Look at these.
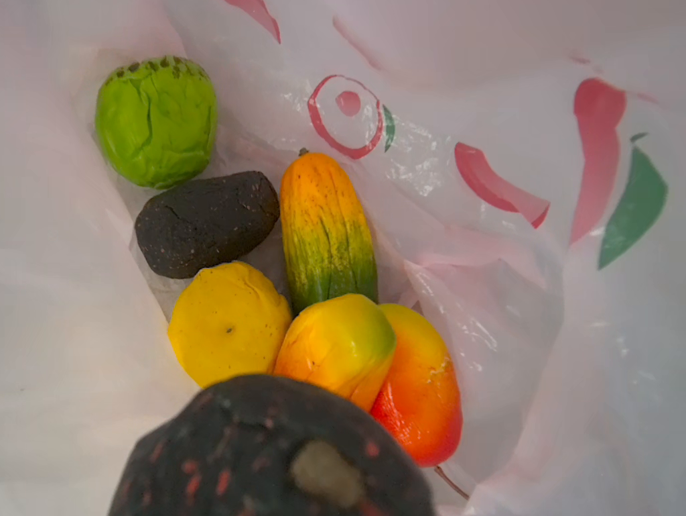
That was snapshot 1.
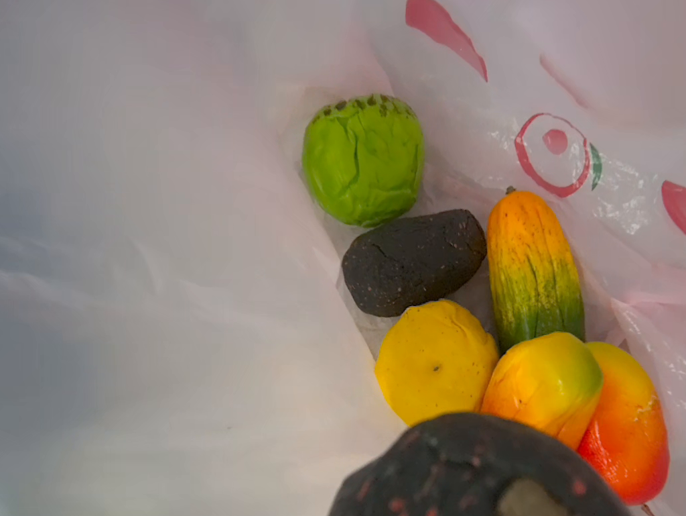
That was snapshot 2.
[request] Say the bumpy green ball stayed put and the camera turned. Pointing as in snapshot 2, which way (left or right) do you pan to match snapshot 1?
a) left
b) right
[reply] b
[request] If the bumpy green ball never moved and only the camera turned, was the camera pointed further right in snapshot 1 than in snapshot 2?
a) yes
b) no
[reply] a
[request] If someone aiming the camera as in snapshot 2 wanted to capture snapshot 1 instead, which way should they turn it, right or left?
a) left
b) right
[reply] b
